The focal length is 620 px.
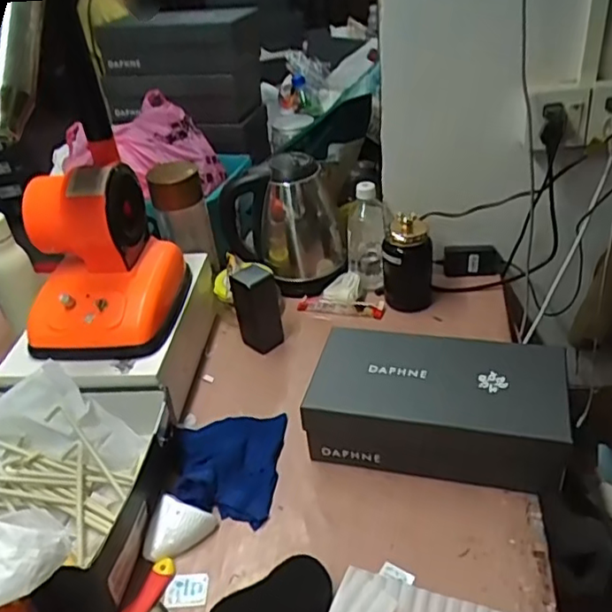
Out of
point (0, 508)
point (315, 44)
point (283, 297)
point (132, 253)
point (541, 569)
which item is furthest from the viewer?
point (315, 44)

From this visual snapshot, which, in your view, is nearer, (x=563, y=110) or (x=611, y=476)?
(x=563, y=110)

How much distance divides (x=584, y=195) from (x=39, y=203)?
0.79 meters

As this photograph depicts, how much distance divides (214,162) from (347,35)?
1.825 ft

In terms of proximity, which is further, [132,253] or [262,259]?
[262,259]

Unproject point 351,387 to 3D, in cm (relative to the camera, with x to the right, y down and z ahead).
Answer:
(5.4, 9.7, 73.7)

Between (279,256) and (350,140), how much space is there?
0.744ft

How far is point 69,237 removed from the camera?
807mm

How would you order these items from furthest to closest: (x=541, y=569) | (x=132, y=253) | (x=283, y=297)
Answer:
1. (x=283, y=297)
2. (x=132, y=253)
3. (x=541, y=569)

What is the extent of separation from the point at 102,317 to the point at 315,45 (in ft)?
3.42

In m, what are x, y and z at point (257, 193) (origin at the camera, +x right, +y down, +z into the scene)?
(-0.079, -0.184, 1.011)

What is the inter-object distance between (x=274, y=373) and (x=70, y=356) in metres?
0.28

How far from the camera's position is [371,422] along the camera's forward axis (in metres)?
0.71

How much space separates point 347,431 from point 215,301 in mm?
381

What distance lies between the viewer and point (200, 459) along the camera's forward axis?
76.8 centimetres

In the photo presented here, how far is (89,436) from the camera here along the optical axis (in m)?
0.78

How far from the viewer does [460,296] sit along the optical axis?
1.04 meters

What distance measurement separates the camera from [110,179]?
78.6 cm

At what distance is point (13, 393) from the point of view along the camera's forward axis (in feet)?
2.54

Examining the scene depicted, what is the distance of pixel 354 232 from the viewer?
3.414 feet

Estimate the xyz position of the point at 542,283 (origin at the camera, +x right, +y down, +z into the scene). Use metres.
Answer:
(0.415, -0.040, 1.087)

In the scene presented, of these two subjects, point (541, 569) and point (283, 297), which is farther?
point (283, 297)

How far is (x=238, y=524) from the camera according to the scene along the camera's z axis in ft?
2.35
